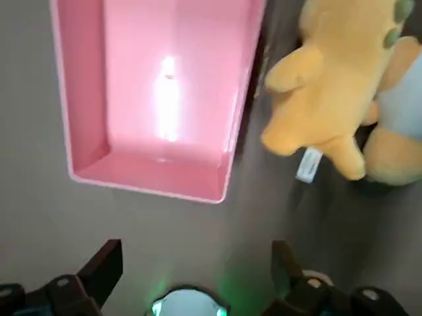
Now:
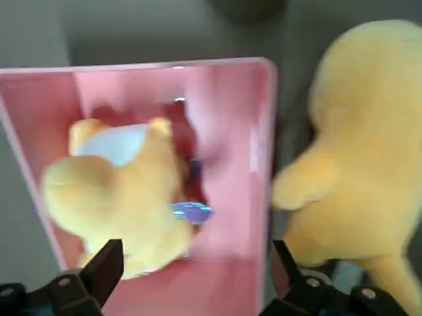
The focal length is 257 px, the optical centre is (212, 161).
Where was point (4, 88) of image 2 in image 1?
out of view
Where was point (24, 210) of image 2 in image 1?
[26, 89]
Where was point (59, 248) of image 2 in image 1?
[66, 104]
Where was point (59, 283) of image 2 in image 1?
on the gripper
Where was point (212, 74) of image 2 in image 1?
out of view
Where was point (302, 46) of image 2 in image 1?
out of view
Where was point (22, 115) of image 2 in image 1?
out of view
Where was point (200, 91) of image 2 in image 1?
out of view
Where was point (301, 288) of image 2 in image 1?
on the gripper
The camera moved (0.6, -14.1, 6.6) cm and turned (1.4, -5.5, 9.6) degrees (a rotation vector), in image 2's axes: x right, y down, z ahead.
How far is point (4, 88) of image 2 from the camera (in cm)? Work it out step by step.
Same point in image 1: out of view, so can't triangulate
Estimated depth ≈ 22.7 cm
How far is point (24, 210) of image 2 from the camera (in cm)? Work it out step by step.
Same point in image 1: (26, 89)
Lens distortion: small
Corrected for the turn = (26, 89) rotated by (-1.4, 5.5, -9.6) degrees = (54, 128)
Parallax in y = 128 − 210 = -82 px
Pixels from centre = 128 − 161 = -33 px
Depth = (focal length × move down − pixels from centre × move ahead) / parallax = (257 × (-14.1) − (-33) × 6.6) / (-82) = (-3623.7 − (-217.8)) / (-82) = -3405.9 / (-82) = 41.5 cm
